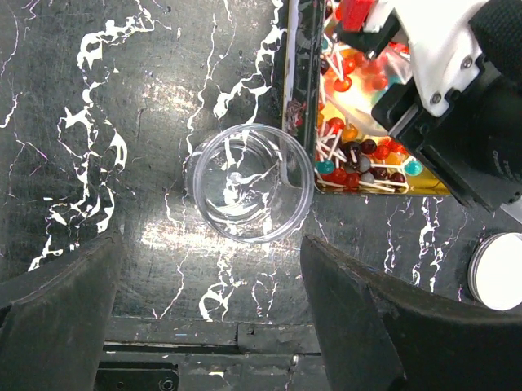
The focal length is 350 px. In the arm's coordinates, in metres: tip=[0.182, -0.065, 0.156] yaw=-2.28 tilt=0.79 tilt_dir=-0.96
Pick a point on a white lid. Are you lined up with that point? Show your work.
White lid: pixel (503, 266)
Going straight down, the gripper lands at: (169, 200)
Error right in the picture ≈ 0.358 m
Error up in the picture ≈ -0.081 m
Picture right, in the arm's axes = (cos(yaw), sin(yaw)) = (cos(-2.28), sin(-2.28)) = (-0.651, -0.759)
Picture up, in the arm's axes = (-sin(yaw), cos(yaw)) = (0.759, -0.651)
Move = error right × picture right + error up × picture up = 0.358 × (-0.651, -0.759) + (-0.081) × (0.759, -0.651) = (-0.295, -0.219) m
Target = tip + move = (0.182, -0.065) + (-0.295, -0.219) = (-0.113, -0.284) m
Length of the move = √((-0.295)² + (-0.219)²) = 0.367 m
Lined up (within 0.02 m)? 0.367 ≥ 0.02, so no
